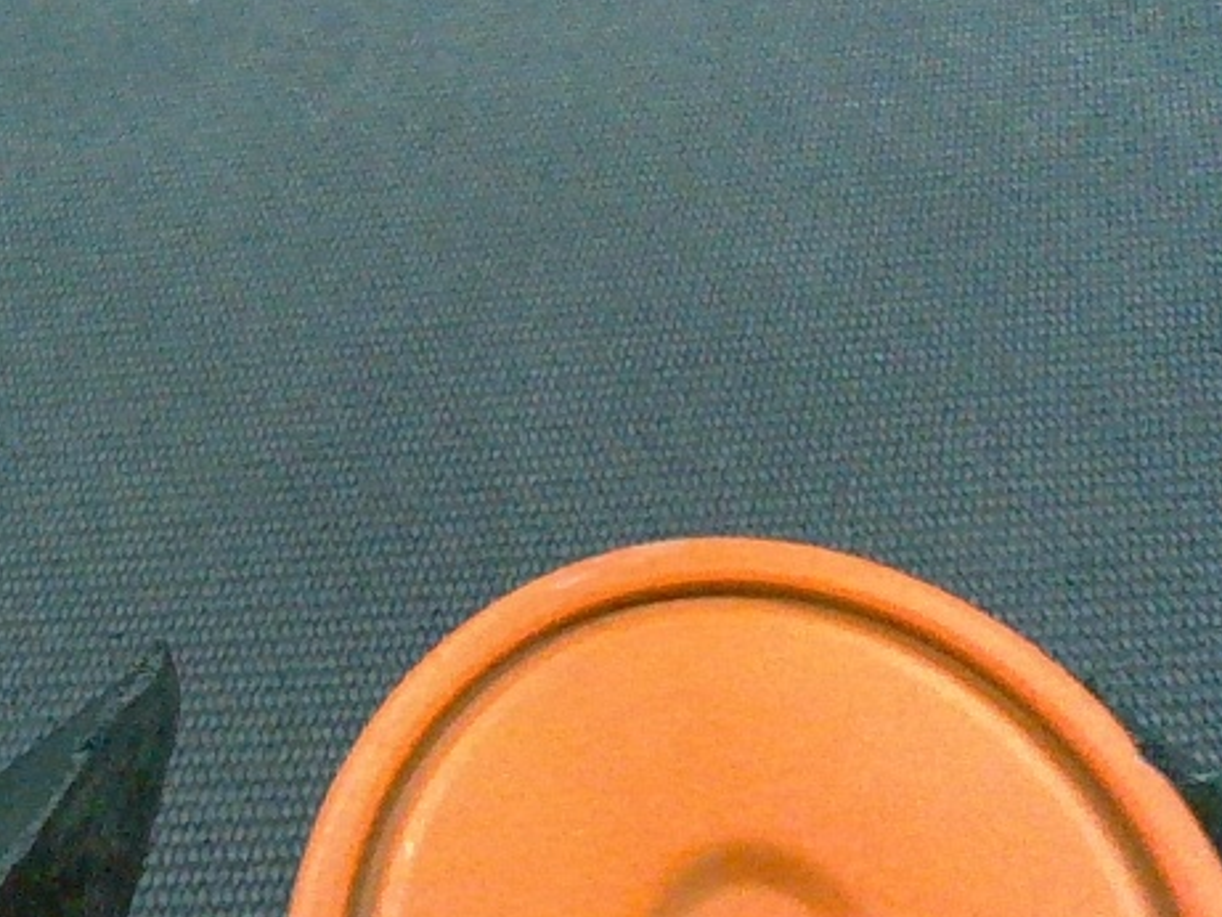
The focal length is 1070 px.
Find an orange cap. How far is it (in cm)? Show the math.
Position in the image: (717, 809)
Opposite edges: (324, 808), (1183, 808)
Apparent size = 1183 − 324 = 859 px
Actual size ≈ 5.5 cm
Depth = focal length × actual size / apparent size = 1070 × 5.5 / 859 = 6.9 cm
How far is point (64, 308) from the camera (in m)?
0.184
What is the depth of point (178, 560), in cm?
15.4
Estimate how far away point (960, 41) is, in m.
0.209
